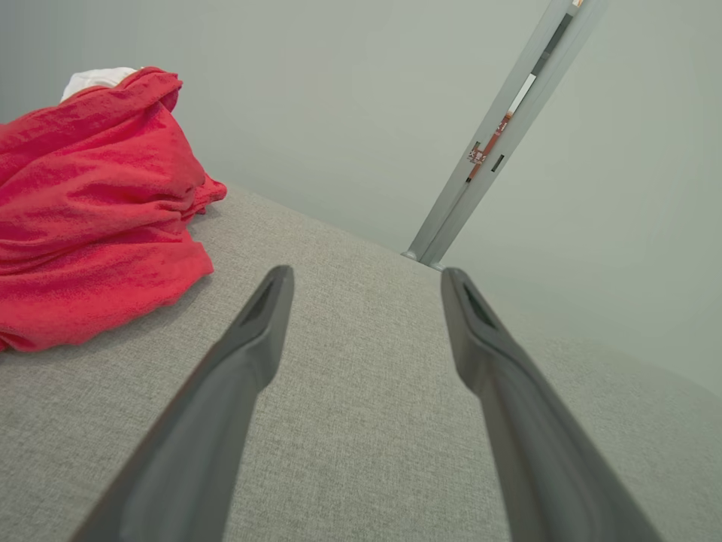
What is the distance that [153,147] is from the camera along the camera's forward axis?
0.795 ft

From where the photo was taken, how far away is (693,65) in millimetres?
574

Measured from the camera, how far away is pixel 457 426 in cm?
27.8

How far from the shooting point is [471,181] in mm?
717

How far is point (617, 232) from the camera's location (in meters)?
0.741

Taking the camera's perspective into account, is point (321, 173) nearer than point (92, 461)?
No

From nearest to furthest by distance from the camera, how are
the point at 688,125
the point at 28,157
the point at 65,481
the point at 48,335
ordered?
the point at 65,481 → the point at 48,335 → the point at 28,157 → the point at 688,125

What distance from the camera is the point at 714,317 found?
0.829 metres

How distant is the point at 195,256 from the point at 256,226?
4.76 inches

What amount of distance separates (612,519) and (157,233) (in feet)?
0.857

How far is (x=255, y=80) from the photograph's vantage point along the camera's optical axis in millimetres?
642

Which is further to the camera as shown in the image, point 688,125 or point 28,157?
point 688,125

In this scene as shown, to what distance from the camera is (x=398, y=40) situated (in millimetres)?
593

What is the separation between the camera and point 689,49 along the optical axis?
56.3cm

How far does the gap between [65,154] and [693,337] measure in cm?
119.3

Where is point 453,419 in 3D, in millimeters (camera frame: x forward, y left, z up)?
(281, -70, -112)

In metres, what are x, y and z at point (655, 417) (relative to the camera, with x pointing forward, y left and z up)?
(0.415, -0.335, -0.167)

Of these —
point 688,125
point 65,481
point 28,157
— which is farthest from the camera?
point 688,125

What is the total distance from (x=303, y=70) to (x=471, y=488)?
0.654 m

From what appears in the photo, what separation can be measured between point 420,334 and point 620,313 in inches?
28.98

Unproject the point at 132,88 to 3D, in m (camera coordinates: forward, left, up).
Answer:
(0.241, 0.158, 0.127)

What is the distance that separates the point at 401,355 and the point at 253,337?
0.250 m
